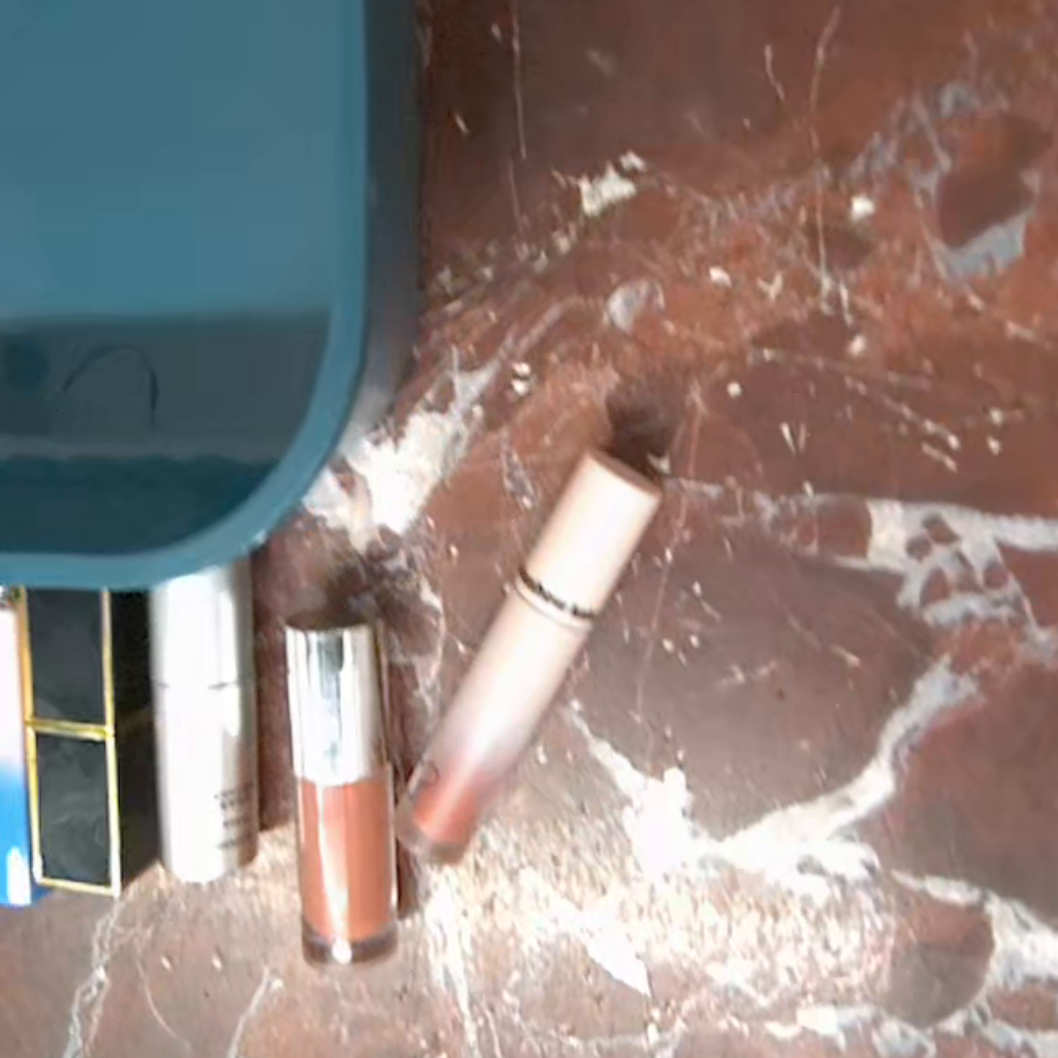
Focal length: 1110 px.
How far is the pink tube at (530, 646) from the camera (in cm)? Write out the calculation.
Real span ≈ 9.4 cm
Endpoints: (420, 854), (627, 466)
Span in pixels = √((627 - 420)² + (854 - 466)²) = 440 px
Depth = focal length · real span / span in pixels = 1110 · 9.4 / 440 = 23.7 cm
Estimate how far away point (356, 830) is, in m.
0.248
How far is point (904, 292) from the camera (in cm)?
22.3
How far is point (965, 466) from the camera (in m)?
0.226
